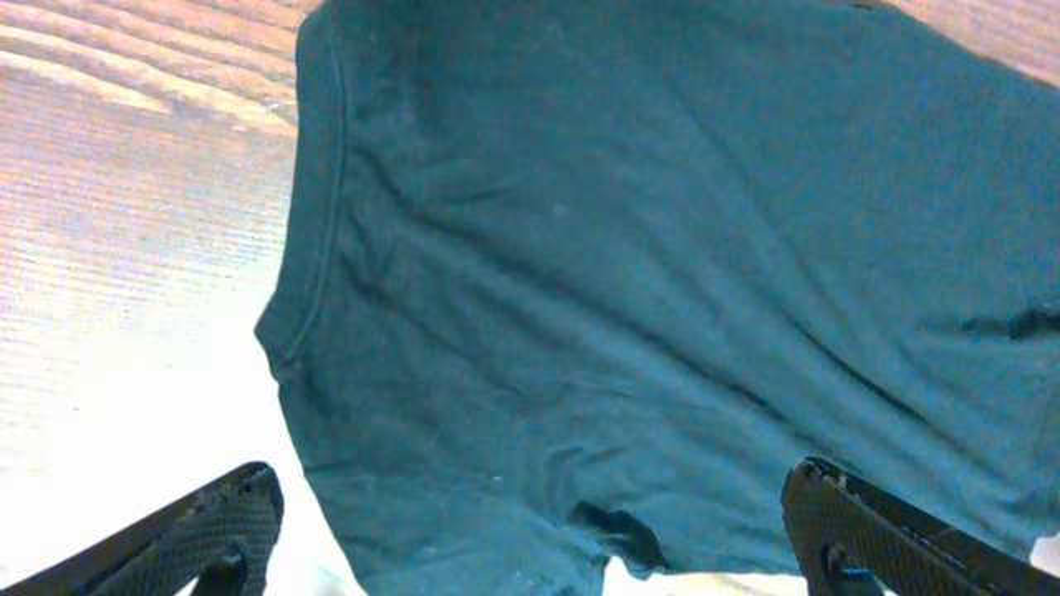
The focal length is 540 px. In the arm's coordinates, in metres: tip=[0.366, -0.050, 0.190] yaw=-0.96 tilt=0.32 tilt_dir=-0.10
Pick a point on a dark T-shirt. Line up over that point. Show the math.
Dark T-shirt: pixel (671, 257)
Spot straight below the gripper: (453, 284)
Error right in the picture ≈ 0.121 m
Error up in the picture ≈ 0.012 m
Picture right, in the arm's axes = (cos(yaw), sin(yaw)) = (cos(-0.96), sin(-0.96)) = (0.574, -0.819)
Picture up, in the arm's axes = (-sin(yaw), cos(yaw)) = (0.819, 0.574)
Move = error right × picture right + error up × picture up = 0.121 × (0.574, -0.819) + 0.012 × (0.819, 0.574) = (0.079, -0.092) m
Goal = tip + move = (0.366, -0.050) + (0.079, -0.092) = (0.445, -0.142) m
Distance to move = √(0.079² + (-0.092)²) = 0.121 m
Lined up to begin with (within 0.02 m)? 0.121 ≥ 0.02, so no
